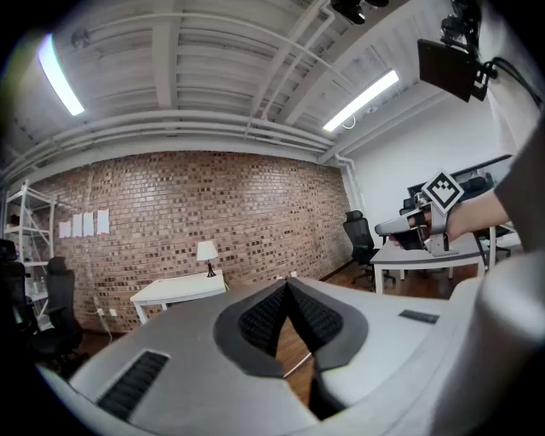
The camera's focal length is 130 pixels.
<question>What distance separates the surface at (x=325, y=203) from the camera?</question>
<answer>about 2.43m</answer>
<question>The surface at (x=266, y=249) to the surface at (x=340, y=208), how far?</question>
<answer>about 1.88m</answer>
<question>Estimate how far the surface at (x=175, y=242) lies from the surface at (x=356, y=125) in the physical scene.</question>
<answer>about 3.15m</answer>
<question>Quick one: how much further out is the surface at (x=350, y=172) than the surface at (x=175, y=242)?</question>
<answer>about 1.31m</answer>
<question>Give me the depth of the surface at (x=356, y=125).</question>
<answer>about 1.74m</answer>
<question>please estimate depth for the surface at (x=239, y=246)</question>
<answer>about 1.55m</answer>
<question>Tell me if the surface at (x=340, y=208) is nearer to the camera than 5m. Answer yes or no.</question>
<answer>yes</answer>
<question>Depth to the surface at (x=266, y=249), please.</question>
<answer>about 1.70m</answer>
